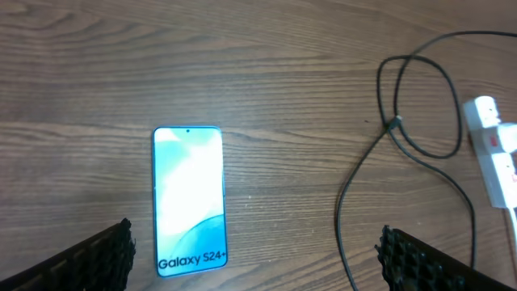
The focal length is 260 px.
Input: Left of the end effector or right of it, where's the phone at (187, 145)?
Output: For the phone, it's left.
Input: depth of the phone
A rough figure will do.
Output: Approximately 0.29 metres.
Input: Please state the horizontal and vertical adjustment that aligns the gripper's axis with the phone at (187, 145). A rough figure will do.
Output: The gripper should go 0.08 metres to the left and 0.06 metres down.
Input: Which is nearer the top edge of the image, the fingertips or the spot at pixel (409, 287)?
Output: The fingertips are closer to the top edge than the spot at pixel (409, 287).
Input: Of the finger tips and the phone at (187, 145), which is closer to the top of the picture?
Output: The phone at (187, 145) is closer to the top edge than the finger tips.
